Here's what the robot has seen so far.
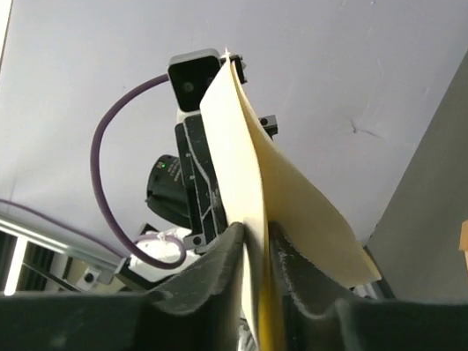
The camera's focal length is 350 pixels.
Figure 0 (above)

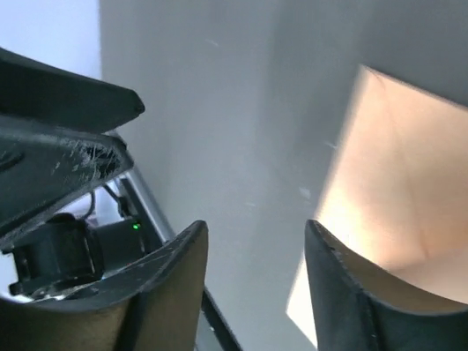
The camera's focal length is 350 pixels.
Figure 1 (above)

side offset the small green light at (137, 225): 0.166 metres to the left.
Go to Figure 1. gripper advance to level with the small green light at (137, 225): 0.171 metres.
